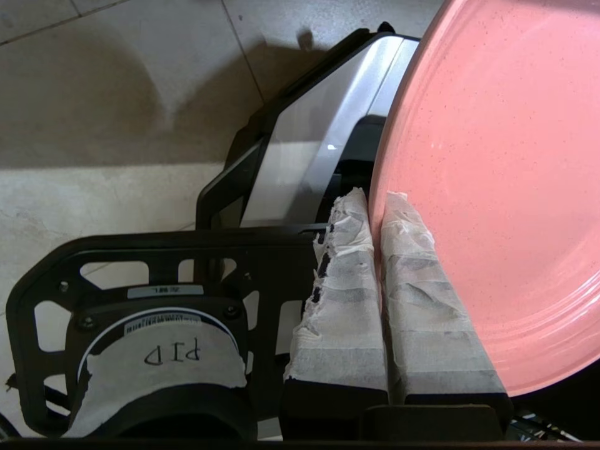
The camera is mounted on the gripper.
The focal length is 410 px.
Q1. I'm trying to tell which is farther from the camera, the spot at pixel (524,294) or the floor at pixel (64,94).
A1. the floor at pixel (64,94)

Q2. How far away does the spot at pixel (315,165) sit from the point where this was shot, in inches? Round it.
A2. roughly 19 inches

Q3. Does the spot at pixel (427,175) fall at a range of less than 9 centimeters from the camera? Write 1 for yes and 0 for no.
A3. 0

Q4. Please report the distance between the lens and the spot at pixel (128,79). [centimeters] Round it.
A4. roughly 61 centimeters

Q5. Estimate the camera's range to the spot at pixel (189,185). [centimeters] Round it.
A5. roughly 69 centimeters

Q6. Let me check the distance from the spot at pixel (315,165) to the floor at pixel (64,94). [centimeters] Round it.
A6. roughly 38 centimeters

